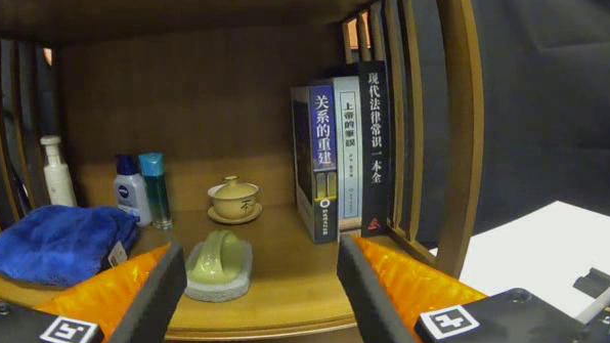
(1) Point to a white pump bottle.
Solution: (57, 172)
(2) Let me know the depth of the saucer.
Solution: about 54 cm
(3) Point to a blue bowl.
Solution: I can't see the blue bowl here.
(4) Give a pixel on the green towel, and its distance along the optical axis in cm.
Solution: I can't see the green towel here.
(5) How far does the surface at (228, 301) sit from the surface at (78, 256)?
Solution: about 18 cm
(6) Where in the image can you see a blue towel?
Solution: (61, 242)
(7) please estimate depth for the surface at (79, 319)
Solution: about 8 cm
